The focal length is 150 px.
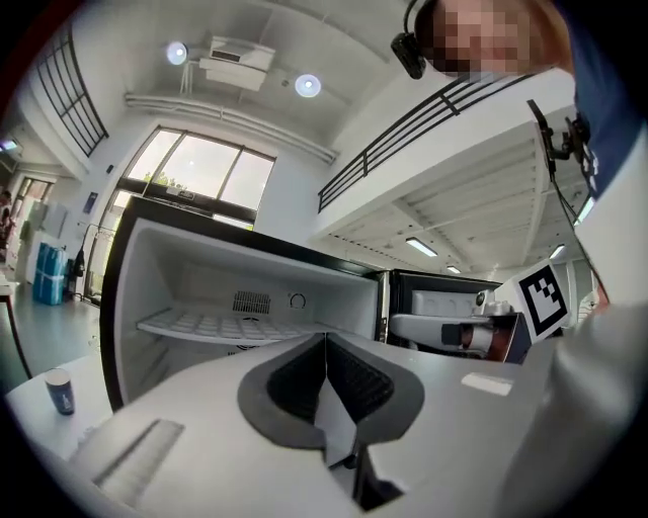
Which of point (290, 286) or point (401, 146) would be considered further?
point (401, 146)

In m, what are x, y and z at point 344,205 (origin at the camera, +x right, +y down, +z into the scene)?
(0.333, -0.839, 2.327)

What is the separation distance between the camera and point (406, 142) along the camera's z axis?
1.523m

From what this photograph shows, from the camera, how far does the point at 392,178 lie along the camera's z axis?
1.541 meters

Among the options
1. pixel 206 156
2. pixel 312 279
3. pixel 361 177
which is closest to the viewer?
pixel 312 279

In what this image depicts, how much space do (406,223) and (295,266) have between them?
275.9 centimetres

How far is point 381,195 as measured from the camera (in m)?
1.673

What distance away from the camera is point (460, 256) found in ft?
10.875

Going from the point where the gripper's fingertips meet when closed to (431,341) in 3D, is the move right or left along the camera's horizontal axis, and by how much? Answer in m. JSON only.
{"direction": "right", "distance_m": 0.097}

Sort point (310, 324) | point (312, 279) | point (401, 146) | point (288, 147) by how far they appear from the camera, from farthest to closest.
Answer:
point (288, 147)
point (401, 146)
point (310, 324)
point (312, 279)

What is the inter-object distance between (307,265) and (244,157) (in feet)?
14.112

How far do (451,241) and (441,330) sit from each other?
3904 mm

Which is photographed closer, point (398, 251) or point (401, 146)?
point (401, 146)

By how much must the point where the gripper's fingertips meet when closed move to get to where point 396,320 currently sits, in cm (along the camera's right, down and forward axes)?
(7.2, 1.5, 4.3)

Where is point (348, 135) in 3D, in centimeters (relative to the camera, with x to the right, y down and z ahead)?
(60.0, -296.7, 303.5)

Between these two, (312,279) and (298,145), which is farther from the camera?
(298,145)

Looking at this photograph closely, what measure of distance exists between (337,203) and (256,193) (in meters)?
1.958

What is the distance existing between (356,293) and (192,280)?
0.355 metres

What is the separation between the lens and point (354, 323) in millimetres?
302

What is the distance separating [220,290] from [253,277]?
8.3cm

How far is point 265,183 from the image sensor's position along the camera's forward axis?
328.3 centimetres

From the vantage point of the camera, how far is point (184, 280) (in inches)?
10.04

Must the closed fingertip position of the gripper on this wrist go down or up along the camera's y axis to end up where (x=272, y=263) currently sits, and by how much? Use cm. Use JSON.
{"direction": "up", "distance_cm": 4.7}

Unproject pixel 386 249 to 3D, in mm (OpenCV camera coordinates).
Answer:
(1603, -240, 3739)

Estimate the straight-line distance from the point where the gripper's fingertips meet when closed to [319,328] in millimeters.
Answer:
248

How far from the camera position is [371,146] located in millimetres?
2191

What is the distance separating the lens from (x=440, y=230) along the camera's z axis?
254.1 cm
